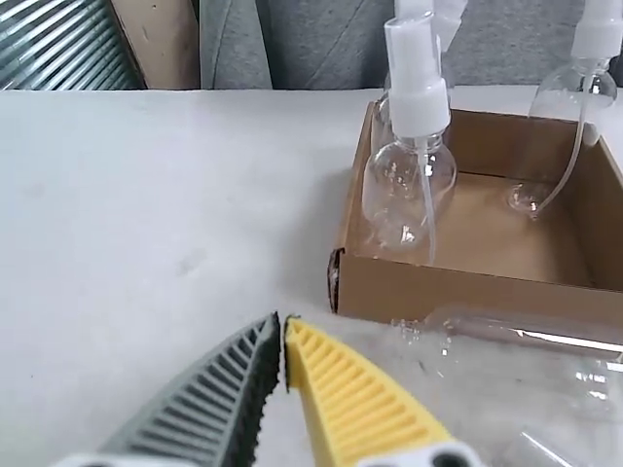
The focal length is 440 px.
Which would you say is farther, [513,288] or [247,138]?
[247,138]

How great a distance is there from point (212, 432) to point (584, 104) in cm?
32.5

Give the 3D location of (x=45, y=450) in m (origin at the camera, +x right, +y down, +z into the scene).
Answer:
(-0.142, 0.114, 0.232)

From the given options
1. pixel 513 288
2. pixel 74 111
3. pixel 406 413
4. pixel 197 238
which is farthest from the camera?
pixel 74 111

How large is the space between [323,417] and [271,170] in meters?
0.334

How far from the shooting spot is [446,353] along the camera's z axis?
0.830 ft

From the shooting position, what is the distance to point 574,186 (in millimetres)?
351

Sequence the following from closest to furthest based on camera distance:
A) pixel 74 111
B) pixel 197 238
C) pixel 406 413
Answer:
pixel 406 413 < pixel 197 238 < pixel 74 111

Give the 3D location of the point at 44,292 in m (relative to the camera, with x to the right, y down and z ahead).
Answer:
(-0.192, 0.040, 0.315)

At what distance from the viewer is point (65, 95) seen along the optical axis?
0.545m

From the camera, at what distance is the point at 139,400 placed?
0.253 meters

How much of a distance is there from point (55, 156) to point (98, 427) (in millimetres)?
309

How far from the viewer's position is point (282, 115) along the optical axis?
0.488 metres

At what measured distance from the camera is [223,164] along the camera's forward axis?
1.380 ft

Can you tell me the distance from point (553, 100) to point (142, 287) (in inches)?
12.69

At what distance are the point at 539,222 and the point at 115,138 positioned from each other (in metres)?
0.418

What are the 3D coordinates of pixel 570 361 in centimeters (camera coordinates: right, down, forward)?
(14.4, 7.0, 24.6)

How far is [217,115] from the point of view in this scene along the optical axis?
1.611 ft

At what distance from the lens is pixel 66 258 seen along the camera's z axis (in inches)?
13.35

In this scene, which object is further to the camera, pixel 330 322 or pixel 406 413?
pixel 330 322

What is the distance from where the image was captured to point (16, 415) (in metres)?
0.246

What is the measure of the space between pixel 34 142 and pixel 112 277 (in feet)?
0.792

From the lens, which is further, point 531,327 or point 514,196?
point 514,196
